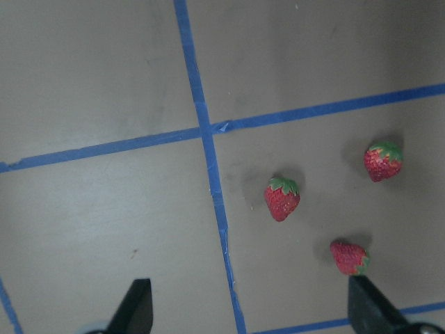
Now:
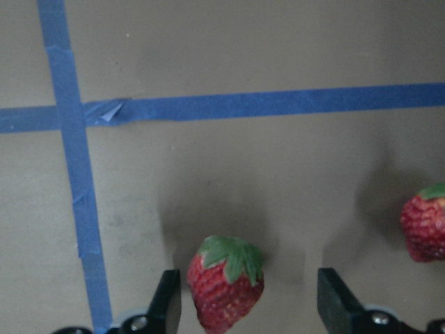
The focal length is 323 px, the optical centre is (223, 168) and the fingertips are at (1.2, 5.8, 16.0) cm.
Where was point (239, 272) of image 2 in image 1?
[288, 190]
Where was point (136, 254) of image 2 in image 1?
[237, 191]
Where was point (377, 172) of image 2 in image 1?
[350, 140]
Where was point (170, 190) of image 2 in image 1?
[252, 159]
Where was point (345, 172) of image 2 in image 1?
[334, 142]
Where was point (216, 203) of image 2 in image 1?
[274, 163]
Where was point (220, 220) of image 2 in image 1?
[276, 171]
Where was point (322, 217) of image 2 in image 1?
[325, 164]
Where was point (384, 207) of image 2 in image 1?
[355, 156]
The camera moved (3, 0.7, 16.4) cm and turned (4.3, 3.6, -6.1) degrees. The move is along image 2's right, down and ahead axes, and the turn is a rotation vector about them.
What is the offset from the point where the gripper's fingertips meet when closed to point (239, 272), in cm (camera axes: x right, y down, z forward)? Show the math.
Same point in image 1: (288, 190)
Lens distortion: small
Corrected for the turn = (288, 190) rotated by (-4.3, -3.6, 6.1) degrees = (264, 220)
Parallax in y = 220 - 272 = -52 px
Pixels from centre = 220 - 168 = 52 px
Depth = (focal length * move down - pixels from centre * move ahead) / parallax = (323 * 0.7 - 52 * 16.4) / (-52) = (226.1 - 852.8) / (-52) = -626.7 / (-52) = 12.1 cm
Right of the camera = (x - centre x) * depth / focal length = (239 - 223) * 12.1 / 323 = 0.6 cm
Down from the camera = (y - centre y) * depth / focal length = (272 - 168) * 12.1 / 323 = 3.9 cm
Offset = (right, down, depth) - fingertips = (0.6, 3.9, 12.1) - (1.2, 5.8, 16.0) = (-0.6, -1.9, -3.9) cm
Is that point where the fingertips would close? no
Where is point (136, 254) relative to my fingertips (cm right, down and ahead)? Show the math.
Same point in image 1: (237, 191)
Lens distortion: small
Corrected for the turn = (237, 191) rotated by (-4.3, -3.6, 6.1) degrees = (213, 216)
Parallax in x = 213 - 136 = 77 px
Pixels from centre = 213 - 223 = -10 px
Depth = (focal length * move right - pixels from centre * move ahead) / parallax = (323 * 3 - (-10) * 16.4) / 77 = (969 - (-164)) / 77 = 1133 / 77 = 14.7 cm
Right of the camera = (x - centre x) * depth / focal length = (136 - 223) * 14.7 / 323 = -4.0 cm
Down from the camera = (y - centre y) * depth / focal length = (254 - 168) * 14.7 / 323 = 3.9 cm
Offset = (right, down, depth) - fingertips = (-4.0, 3.9, 14.7) - (1.2, 5.8, 16.0) = (-5.2, -1.9, -1.3) cm
Is that point where the fingertips would close? no
